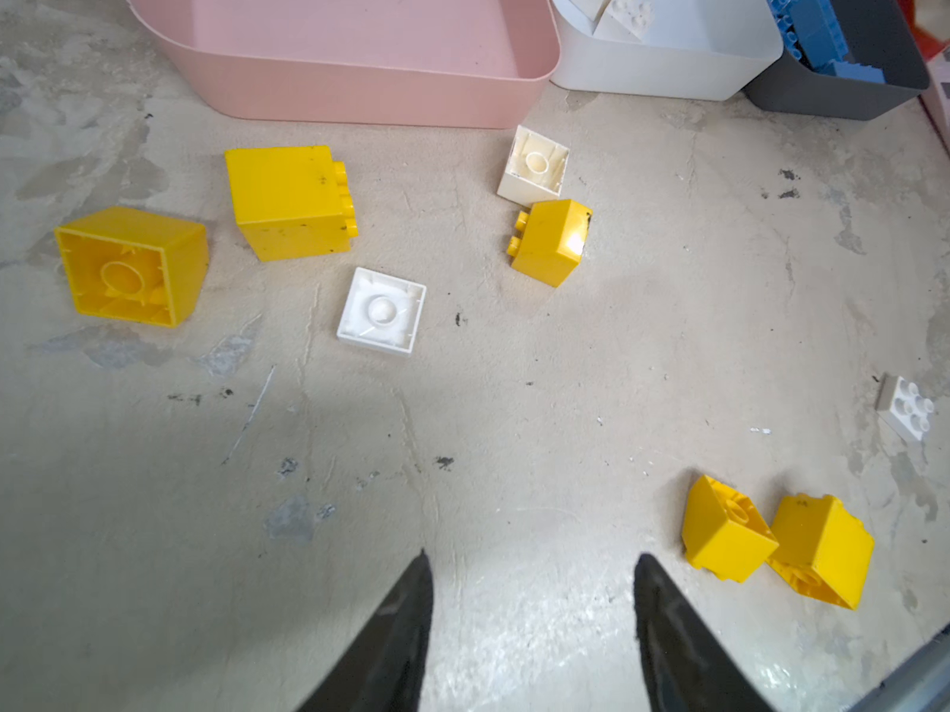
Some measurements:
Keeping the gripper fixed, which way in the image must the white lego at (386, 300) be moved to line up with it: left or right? Right.
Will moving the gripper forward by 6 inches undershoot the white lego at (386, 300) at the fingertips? No.
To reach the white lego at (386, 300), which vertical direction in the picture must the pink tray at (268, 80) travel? Down.
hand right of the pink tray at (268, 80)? Yes.
